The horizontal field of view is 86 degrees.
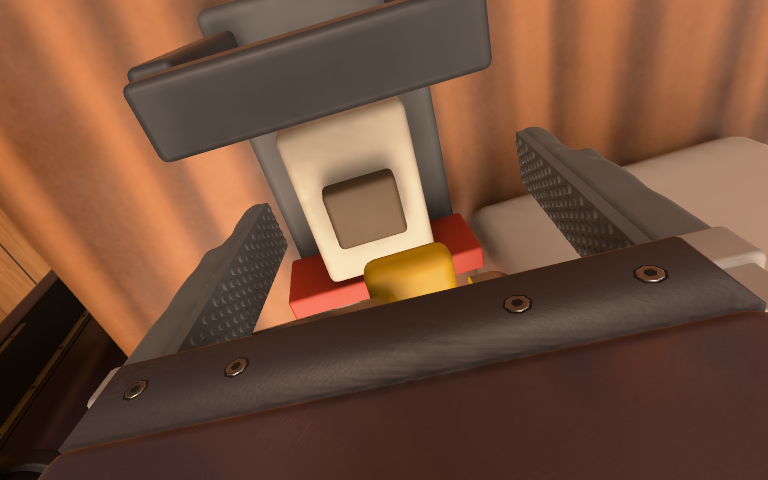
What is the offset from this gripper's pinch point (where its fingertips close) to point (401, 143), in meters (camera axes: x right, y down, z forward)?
(0.005, -0.030, 0.037)

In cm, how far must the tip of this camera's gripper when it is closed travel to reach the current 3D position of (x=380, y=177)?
3.4

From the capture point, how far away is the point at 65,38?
0.756 feet

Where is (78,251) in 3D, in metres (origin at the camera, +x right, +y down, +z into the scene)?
(-0.219, 0.008, 0.296)

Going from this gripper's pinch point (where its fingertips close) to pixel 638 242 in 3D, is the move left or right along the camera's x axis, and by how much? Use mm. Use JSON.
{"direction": "right", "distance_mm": 51}

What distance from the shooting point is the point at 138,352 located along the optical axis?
108 millimetres

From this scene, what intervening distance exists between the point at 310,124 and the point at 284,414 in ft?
0.581

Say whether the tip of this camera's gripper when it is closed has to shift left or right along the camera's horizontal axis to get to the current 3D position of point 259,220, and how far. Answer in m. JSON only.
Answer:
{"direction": "left", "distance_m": 0.056}

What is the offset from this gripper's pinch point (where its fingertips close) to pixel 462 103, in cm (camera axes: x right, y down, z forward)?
(4.9, -7.1, 9.6)

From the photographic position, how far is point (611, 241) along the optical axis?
0.331 feet

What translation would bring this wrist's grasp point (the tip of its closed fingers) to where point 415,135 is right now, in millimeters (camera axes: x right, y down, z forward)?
(16, -48, 87)

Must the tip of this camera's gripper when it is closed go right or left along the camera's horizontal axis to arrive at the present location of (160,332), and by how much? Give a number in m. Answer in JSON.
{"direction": "left", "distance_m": 0.066}

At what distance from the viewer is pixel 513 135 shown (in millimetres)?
297

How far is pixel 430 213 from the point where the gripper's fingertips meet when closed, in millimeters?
123

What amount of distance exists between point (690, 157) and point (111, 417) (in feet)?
1.190

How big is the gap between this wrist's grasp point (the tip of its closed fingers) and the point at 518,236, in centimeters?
12.3

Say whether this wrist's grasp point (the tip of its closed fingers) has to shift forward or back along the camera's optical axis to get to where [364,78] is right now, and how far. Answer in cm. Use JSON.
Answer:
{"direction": "back", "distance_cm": 5.9}

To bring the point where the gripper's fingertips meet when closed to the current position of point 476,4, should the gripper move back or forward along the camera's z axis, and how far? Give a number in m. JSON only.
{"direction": "back", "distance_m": 0.065}

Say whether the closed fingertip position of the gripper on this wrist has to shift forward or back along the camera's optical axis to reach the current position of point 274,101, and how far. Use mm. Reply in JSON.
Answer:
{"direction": "back", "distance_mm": 59}

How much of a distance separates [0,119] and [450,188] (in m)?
0.288
